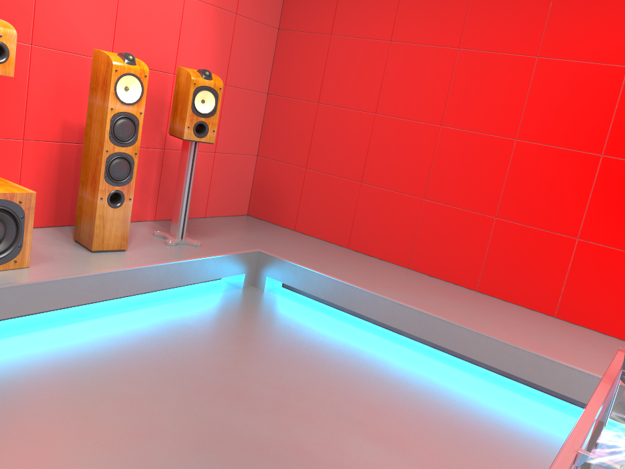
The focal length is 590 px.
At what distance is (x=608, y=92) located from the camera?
3380 mm

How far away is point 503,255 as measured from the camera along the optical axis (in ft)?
12.4

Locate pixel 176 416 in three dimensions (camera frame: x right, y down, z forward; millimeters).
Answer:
(-508, 681, 2198)

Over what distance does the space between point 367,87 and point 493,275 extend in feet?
5.17

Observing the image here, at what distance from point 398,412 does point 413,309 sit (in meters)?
0.80

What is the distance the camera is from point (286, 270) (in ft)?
12.3

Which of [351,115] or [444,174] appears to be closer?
[444,174]

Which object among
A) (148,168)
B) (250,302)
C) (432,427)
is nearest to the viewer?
(432,427)

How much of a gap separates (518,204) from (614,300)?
0.78m

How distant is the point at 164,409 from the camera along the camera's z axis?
87.9 inches

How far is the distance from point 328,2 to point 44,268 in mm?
2814

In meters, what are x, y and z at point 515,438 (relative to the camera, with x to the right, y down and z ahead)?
(0.87, 0.88, 2.55)

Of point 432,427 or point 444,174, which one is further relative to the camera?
point 444,174

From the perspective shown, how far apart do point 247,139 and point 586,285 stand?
265 centimetres

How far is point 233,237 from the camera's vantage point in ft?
13.3

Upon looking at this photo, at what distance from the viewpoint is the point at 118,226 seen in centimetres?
319

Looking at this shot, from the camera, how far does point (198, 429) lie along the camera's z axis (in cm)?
215

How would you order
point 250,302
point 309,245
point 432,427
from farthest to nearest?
point 309,245
point 250,302
point 432,427

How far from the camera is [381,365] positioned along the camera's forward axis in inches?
120

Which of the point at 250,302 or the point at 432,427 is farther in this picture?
the point at 250,302

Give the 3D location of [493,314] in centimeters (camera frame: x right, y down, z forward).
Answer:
(105, 46, 344)

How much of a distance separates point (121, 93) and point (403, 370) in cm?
202

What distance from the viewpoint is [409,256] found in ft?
13.5
